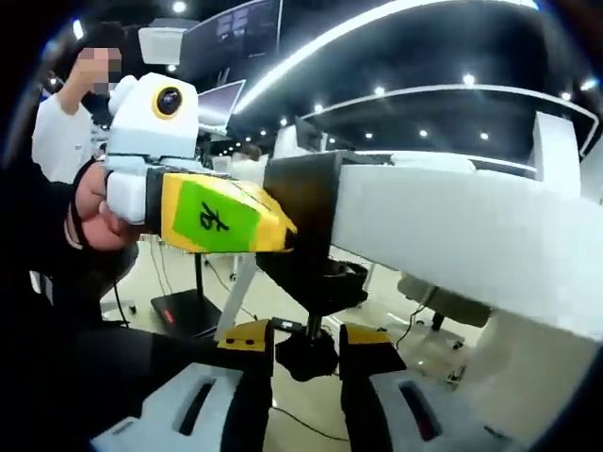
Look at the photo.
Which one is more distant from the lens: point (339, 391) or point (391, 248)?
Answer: point (339, 391)
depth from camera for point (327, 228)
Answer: approx. 6.1cm
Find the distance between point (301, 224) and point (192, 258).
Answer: approx. 212.3cm
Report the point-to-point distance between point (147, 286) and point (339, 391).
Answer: approx. 139.1cm
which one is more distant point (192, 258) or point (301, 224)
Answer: point (192, 258)
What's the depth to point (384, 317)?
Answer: approx. 125.1cm
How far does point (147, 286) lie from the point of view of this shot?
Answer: approx. 103.3cm
